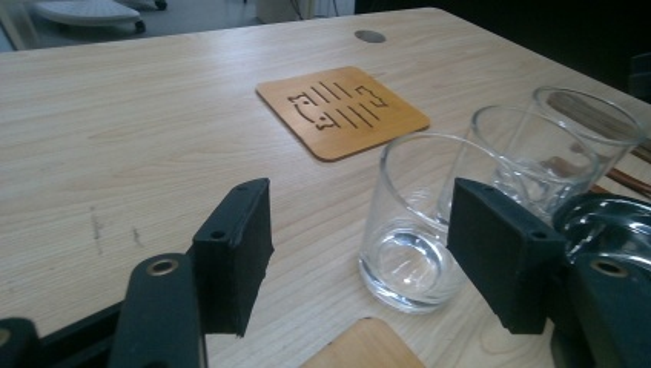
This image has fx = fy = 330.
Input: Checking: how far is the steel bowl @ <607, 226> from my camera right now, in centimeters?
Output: about 21.1 centimeters
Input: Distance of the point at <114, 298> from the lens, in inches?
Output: about 7.2 inches
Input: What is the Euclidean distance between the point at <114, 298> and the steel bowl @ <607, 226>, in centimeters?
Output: about 30.1 centimeters
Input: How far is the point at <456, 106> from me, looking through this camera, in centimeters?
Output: about 38.7 centimeters
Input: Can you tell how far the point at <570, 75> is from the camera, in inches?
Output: about 19.8 inches
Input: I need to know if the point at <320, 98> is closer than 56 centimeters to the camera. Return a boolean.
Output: true
